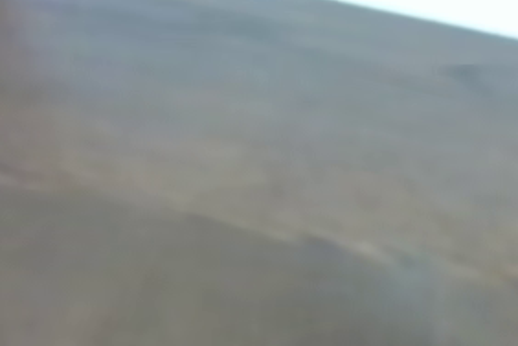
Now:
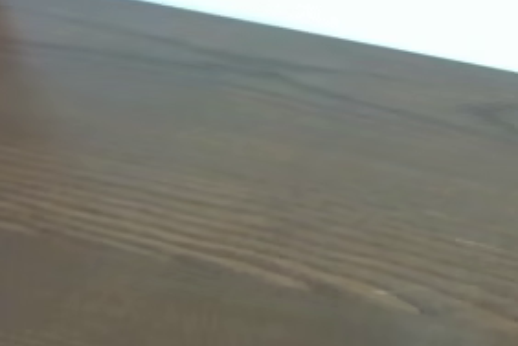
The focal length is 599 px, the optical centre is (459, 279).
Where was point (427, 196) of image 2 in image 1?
[406, 153]
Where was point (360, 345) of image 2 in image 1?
[348, 291]
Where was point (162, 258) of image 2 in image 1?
[172, 214]
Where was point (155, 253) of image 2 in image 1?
[165, 209]
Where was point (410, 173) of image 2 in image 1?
[391, 132]
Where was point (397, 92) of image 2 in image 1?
[379, 48]
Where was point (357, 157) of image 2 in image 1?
[342, 115]
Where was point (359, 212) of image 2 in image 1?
[344, 170]
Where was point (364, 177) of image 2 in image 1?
[349, 135]
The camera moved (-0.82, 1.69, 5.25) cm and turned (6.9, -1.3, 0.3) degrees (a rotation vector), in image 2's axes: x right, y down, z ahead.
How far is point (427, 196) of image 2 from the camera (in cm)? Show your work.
Match in image 1: (406, 153)
Lens distortion: small
Corrected for the turn = (406, 153) rotated by (-6.9, 1.3, -0.3) degrees = (420, 227)
Parallax in y = 227 - 196 = 31 px
Pixels from centre = 227 - 279 = -52 px
Depth = (focal length · move down - pixels from centre · move ahead) / parallax = (599 · 1.69 - (-52) · 5.25) / 31 = (1012.31 - (-273)) / 31 = 1285.31 / 31 = 41.5 cm
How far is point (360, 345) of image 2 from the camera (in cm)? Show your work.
Match in image 1: (348, 291)
Lens distortion: small
Corrected for the turn = (348, 291) rotated by (-6.9, 1.3, -0.3) degrees = (361, 364)
Parallax in y = 364 - 345 = 19 px
Pixels from centre = 364 - 279 = 85 px
Depth = (focal length · move down - pixels from centre · move ahead) / parallax = (599 · 1.69 - 85 · 5.25) / 19 = (1012.31 - 446.25) / 19 = 566.06 / 19 = 29.8 cm
